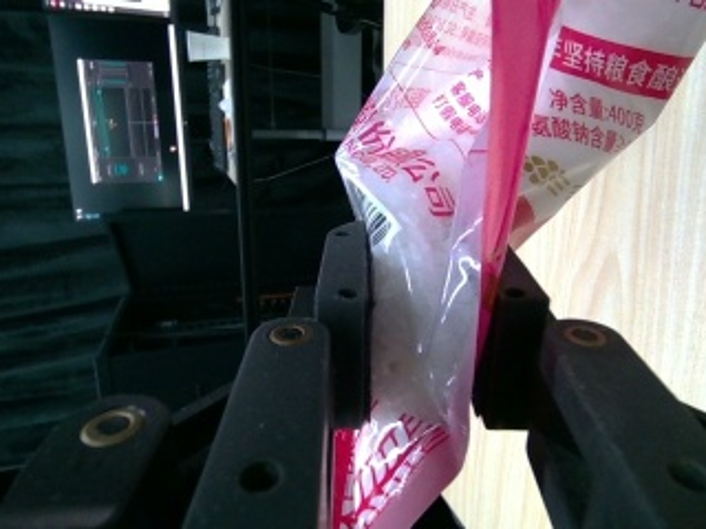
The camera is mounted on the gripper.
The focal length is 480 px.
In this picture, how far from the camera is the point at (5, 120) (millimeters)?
1739 millimeters.

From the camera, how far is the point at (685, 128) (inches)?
8.4 inches.

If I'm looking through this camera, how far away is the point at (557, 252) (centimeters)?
30.2 centimeters.

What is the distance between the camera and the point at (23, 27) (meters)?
1.684 meters.

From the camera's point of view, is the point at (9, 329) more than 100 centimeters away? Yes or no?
Yes.

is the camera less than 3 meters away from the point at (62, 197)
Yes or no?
Yes.

